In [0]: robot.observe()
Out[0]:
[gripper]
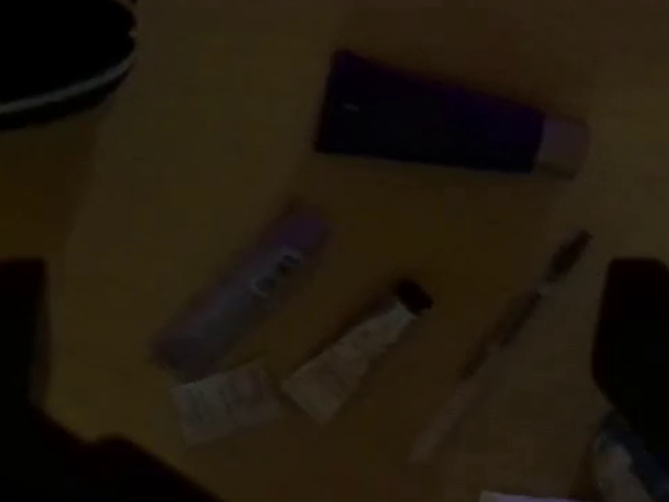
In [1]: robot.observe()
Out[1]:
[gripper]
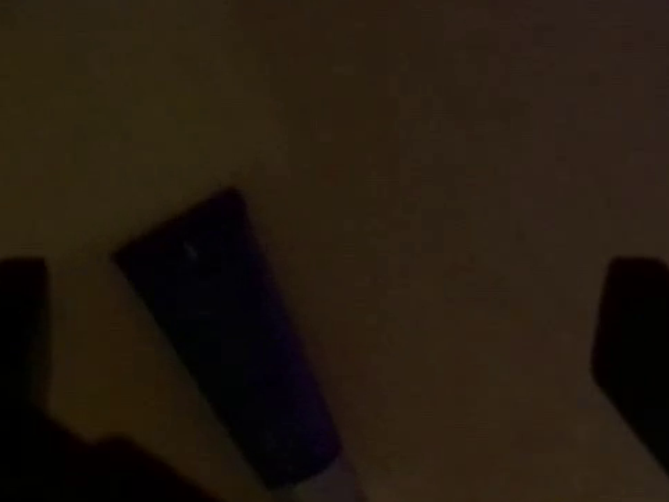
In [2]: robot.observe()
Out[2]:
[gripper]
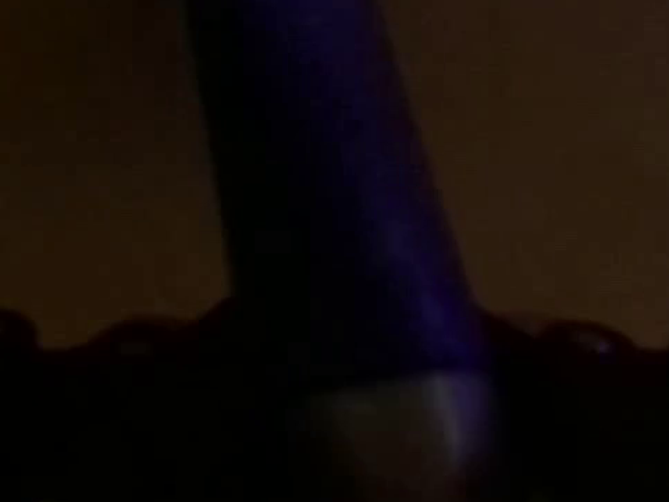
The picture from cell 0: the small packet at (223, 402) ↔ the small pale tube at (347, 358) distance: 64 millimetres
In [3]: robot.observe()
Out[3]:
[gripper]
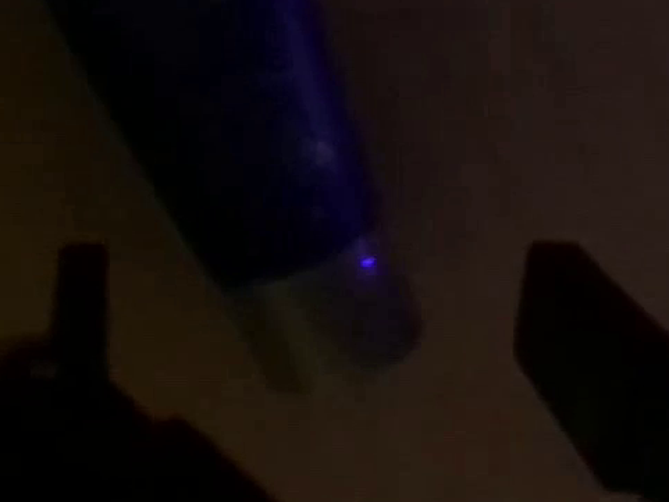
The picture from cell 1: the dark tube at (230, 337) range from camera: 347 millimetres
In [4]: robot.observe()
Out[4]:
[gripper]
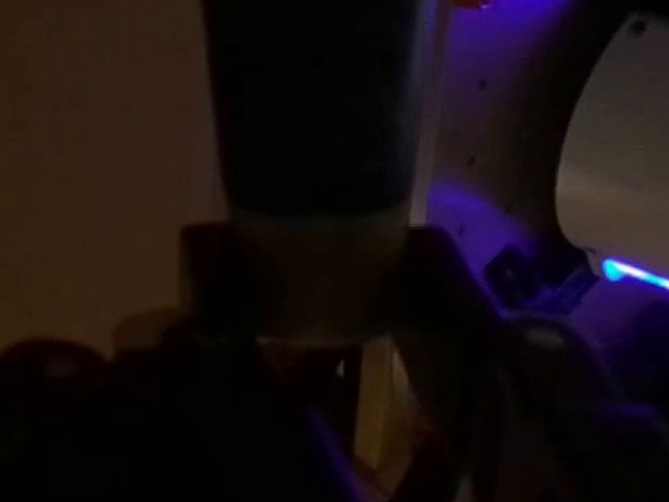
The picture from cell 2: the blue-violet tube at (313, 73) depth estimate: 128 millimetres
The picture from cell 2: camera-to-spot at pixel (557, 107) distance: 221 millimetres
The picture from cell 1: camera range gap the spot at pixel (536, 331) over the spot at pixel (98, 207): 71 millimetres
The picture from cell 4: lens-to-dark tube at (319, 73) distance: 134 millimetres
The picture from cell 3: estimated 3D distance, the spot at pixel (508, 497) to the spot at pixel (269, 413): 56 millimetres
